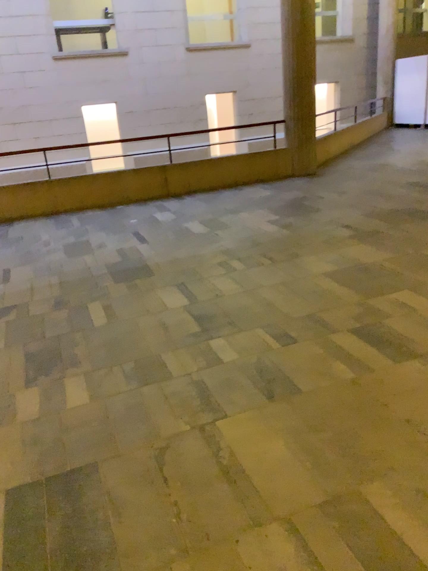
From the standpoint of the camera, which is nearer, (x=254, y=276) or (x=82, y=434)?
(x=82, y=434)

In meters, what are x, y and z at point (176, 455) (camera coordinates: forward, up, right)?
(2.01, -0.75, -0.16)

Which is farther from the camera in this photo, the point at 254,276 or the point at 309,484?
the point at 254,276

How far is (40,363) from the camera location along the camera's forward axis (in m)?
2.85

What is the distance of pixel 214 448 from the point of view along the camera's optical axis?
2.03 metres

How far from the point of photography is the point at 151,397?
243 centimetres

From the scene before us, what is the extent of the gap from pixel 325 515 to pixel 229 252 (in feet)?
10.3

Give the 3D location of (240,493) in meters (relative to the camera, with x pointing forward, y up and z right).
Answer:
(1.79, -0.81, 0.10)

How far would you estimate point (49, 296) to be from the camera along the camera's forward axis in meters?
3.88

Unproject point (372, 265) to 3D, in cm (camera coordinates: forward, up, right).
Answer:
(396, 12, 133)

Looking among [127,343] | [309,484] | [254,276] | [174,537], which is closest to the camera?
[174,537]

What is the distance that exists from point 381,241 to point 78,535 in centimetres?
378

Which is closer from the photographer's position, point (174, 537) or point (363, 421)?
point (174, 537)

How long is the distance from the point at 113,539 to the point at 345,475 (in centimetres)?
89

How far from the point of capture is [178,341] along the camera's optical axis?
298 centimetres

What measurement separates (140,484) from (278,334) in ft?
4.47

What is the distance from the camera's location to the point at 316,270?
396 centimetres

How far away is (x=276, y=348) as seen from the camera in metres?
2.79

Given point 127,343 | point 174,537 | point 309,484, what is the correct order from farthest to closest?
point 127,343, point 309,484, point 174,537

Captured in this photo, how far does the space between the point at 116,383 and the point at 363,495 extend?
4.57 ft

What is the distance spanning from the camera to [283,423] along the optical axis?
2.14m

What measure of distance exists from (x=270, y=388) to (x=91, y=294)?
1976mm

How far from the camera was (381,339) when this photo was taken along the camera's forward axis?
2.79 m
